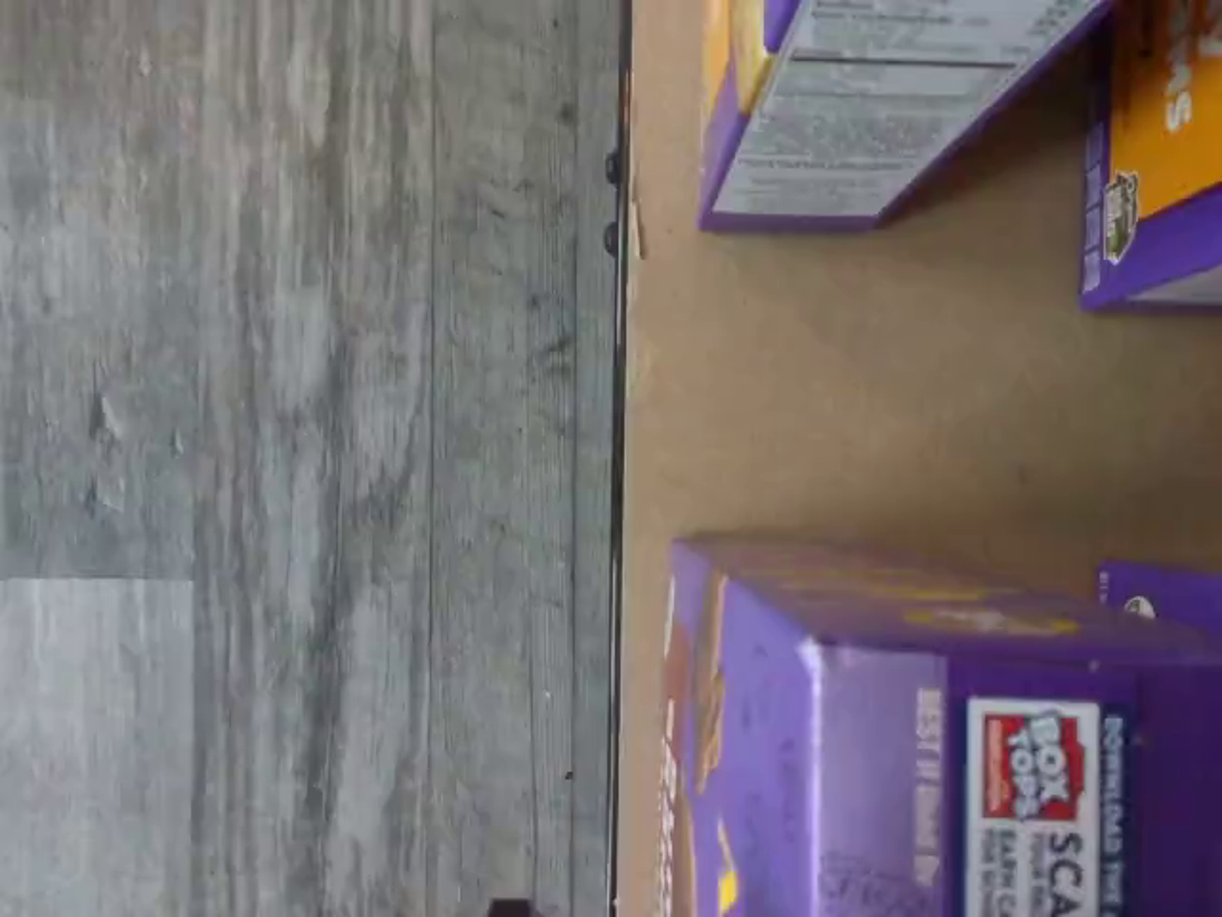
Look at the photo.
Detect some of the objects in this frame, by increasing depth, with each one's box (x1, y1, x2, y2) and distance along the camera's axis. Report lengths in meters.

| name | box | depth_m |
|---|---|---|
| purple cereal box | [657, 539, 1222, 917] | 0.111 |
| purple cereal box | [699, 0, 1107, 231] | 0.212 |
| purple cereal box | [1081, 0, 1222, 313] | 0.272 |
| purple cereal box | [1098, 562, 1222, 632] | 0.283 |

